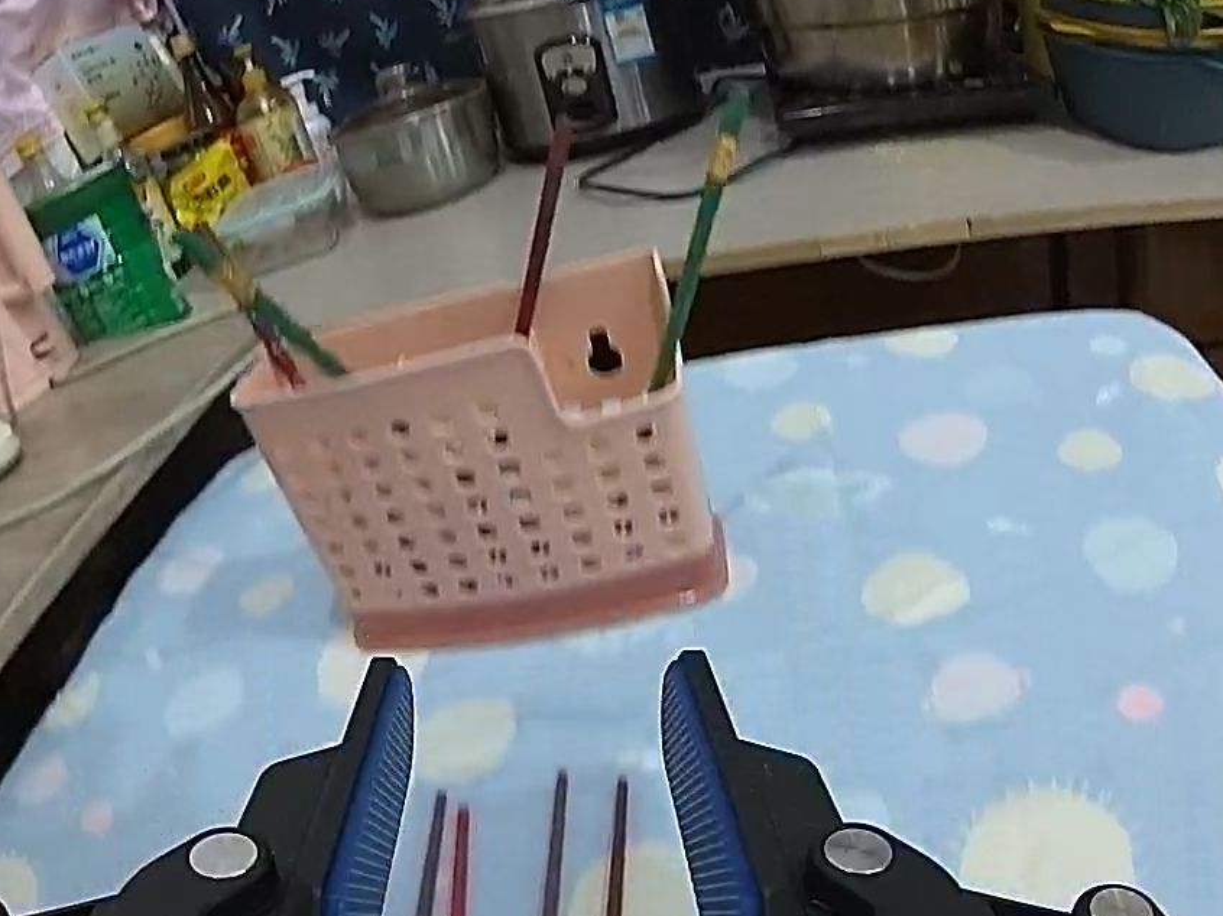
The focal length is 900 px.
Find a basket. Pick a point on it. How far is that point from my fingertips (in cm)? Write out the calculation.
Where the fingertips would meet: pixel (544, 710), depth ≈ 12.9 cm
Basket: pixel (477, 487), depth ≈ 37.0 cm
Forward = object depth - fingertip depth = 37.0 - 12.9 = 24.1 cm
Right of the fingertips ≈ -2.5 cm
Down from the fingertips ≈ -2.7 cm
Straight-line distance = sqrt(forward^2 + right^2 + down^2) = sqrt(24.1^2 + (-2.5)^2 + (-2.7)^2) = 24.4 cm
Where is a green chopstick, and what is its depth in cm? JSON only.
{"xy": [694, 252], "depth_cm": 35.6}
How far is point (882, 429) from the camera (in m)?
0.458
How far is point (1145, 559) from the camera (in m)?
0.321
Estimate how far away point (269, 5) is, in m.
1.165
